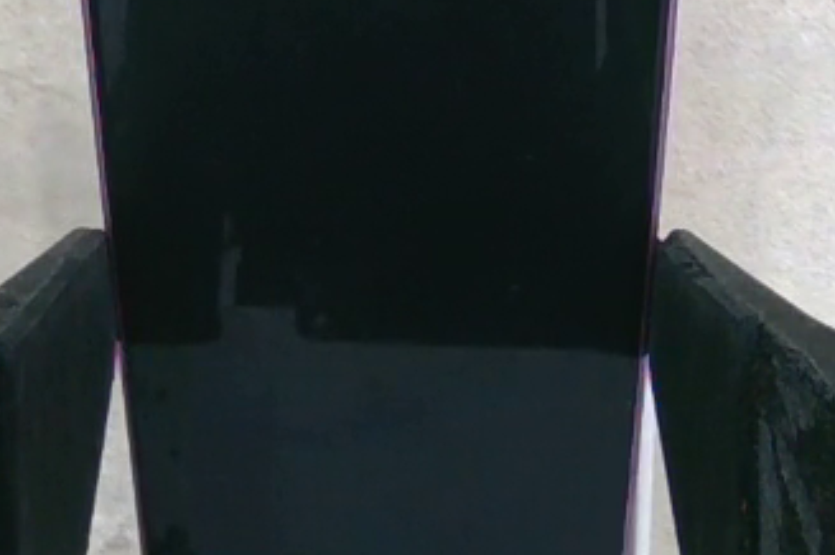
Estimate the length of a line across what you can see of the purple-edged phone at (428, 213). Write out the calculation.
Actual size ≈ 6.9 cm
Edge pixels: (105, 213), (655, 213)
Apparent size = 655 - 105 = 550 px
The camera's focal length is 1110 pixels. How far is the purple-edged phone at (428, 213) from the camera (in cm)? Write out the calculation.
Depth = focal length * actual size / apparent size = 1110 * 6.9 / 550 = 13.9 cm
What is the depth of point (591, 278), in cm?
13.9
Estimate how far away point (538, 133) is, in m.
0.133
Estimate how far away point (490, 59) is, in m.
0.130
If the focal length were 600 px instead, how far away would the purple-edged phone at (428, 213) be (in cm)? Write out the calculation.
Depth = focal length * actual size / apparent size = 600 * 6.9 / 550 = 7.5 cm
